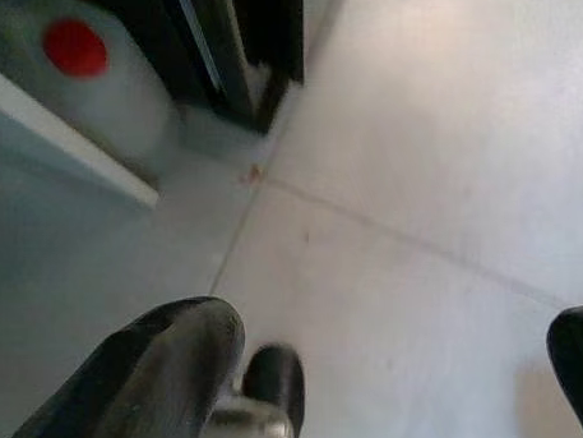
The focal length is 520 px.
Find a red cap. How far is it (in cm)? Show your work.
Position in the image: (82, 63)
Opposite edges: (57, 67), (94, 30)
Size in pixels = √((94 − 57)² + (67 − 30)²) = 52 px
Real size ≈ 4.2 cm
Depth = focal length × real size / size in pixels = 520 × 4.2 / 52 = 42.0 cm
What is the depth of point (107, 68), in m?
0.418
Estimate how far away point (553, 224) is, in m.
0.659
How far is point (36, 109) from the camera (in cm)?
35.3
